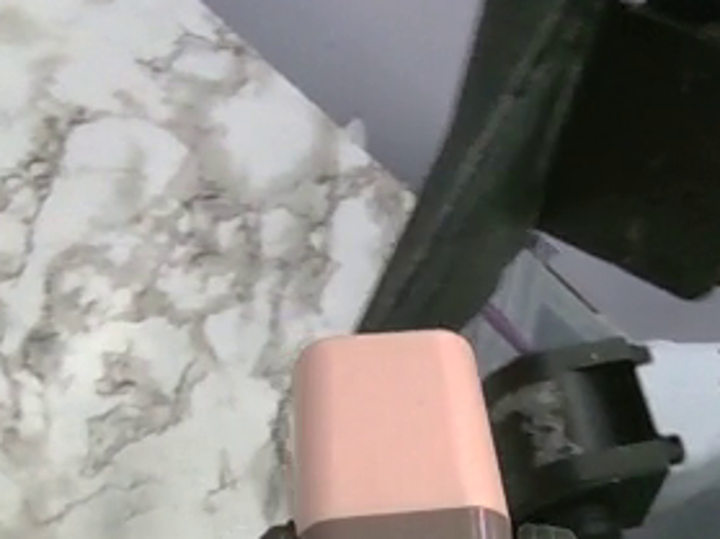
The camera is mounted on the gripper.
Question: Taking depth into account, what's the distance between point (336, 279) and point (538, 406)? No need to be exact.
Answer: 20 cm

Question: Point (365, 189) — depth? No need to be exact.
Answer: 70 cm

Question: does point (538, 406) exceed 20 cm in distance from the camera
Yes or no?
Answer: Yes

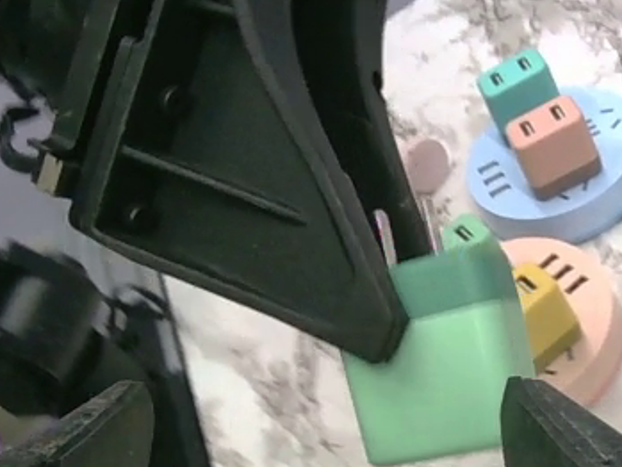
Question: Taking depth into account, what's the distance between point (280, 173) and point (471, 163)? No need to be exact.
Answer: 33 cm

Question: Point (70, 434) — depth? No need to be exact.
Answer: 11 cm

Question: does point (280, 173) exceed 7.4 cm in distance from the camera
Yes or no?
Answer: Yes

